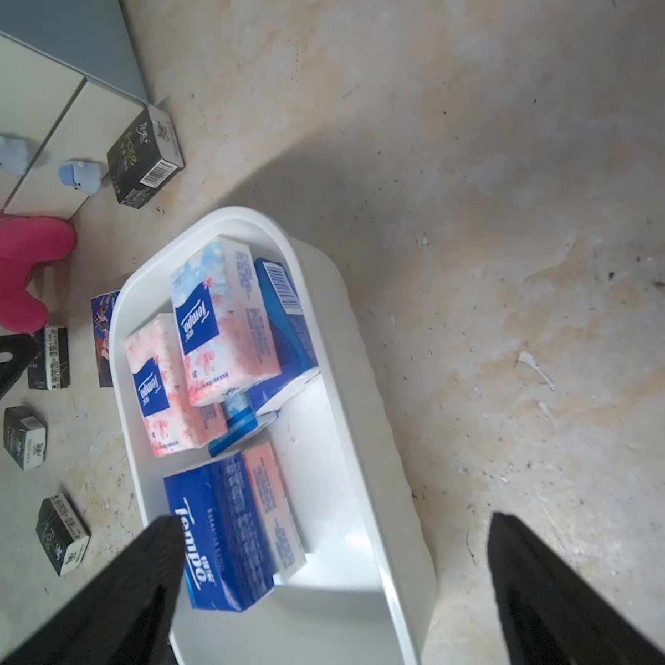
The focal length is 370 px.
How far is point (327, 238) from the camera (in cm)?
23.2
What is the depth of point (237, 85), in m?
0.27
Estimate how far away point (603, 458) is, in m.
0.16
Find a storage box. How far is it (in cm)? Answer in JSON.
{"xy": [25, 430], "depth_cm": 42.6}
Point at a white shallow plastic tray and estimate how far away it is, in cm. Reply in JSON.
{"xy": [350, 610], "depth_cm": 22.6}
